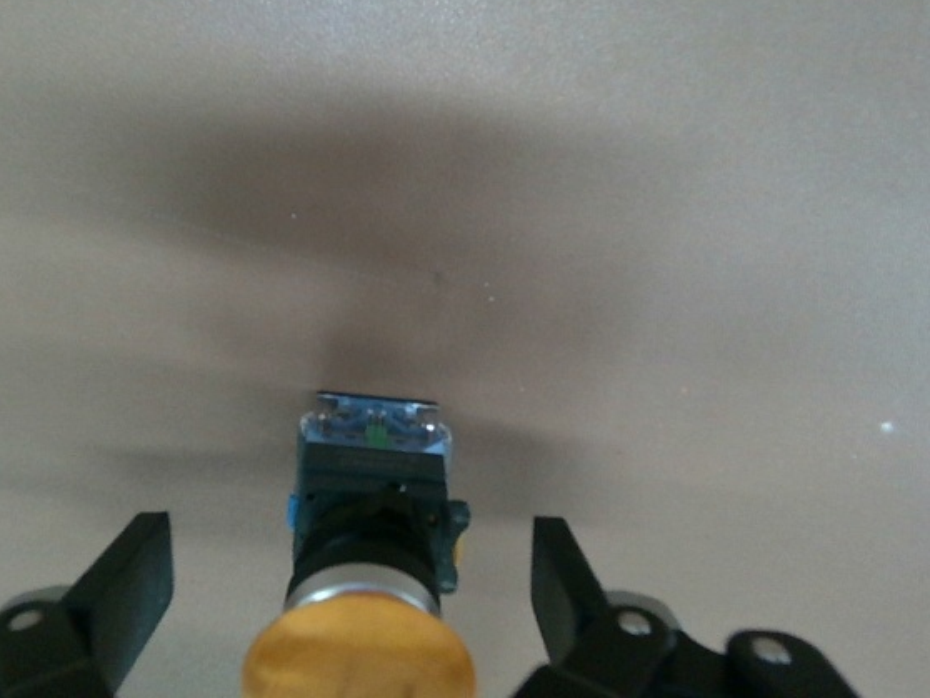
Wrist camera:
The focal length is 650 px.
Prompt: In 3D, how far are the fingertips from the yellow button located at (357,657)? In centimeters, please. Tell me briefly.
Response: The separation between the fingertips and the yellow button located at (357,657) measures 6.8 centimeters.

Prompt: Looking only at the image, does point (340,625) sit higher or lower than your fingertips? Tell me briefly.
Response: In the image, point (340,625) appears lower than the fingertips.

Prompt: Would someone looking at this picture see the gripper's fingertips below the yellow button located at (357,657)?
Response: No.

